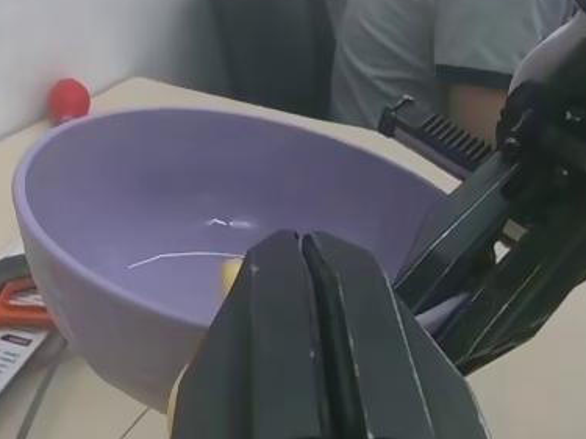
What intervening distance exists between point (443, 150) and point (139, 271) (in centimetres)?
10.1

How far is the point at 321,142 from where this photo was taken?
0.228 meters

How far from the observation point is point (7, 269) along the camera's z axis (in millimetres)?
427

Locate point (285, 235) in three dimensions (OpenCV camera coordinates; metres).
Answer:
(-0.001, 0.002, 0.090)

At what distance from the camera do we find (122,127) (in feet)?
0.663

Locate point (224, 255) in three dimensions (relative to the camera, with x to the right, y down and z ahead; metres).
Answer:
(-0.025, 0.013, 0.218)

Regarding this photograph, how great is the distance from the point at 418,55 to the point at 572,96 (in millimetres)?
780

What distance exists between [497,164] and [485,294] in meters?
0.037

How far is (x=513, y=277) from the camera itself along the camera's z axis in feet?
0.471

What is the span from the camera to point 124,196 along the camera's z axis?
205 mm

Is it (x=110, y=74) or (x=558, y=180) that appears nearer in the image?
(x=558, y=180)

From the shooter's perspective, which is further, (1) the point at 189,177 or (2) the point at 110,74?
(2) the point at 110,74

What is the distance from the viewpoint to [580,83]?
149 mm

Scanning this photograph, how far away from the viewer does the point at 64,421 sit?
14.00 inches

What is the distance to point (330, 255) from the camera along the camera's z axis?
3.12 inches

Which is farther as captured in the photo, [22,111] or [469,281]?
[22,111]

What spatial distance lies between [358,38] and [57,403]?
2.379 feet

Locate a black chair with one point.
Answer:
(269,19)
